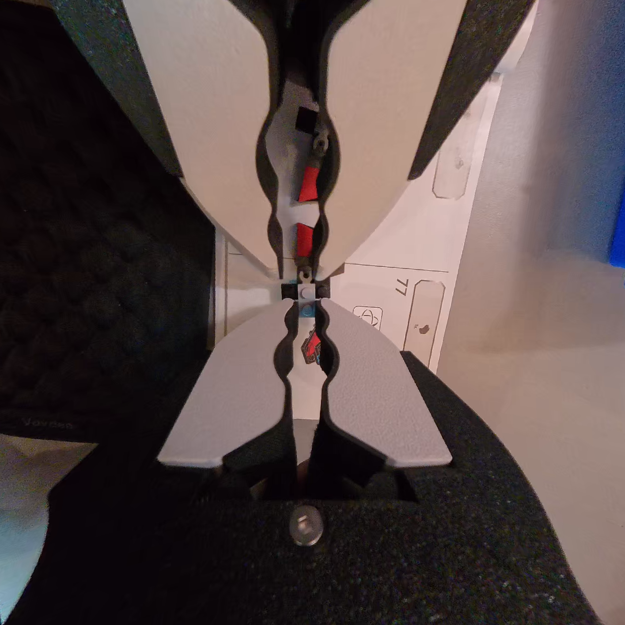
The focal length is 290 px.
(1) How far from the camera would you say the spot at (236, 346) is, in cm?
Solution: 9.6 cm
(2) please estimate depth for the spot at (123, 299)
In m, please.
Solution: 0.131 m
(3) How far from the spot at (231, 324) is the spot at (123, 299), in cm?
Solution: 4.9 cm
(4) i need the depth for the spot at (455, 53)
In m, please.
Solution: 0.065 m
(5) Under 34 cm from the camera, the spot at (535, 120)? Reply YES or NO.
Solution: YES
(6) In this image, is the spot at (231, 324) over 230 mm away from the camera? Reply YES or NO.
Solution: NO
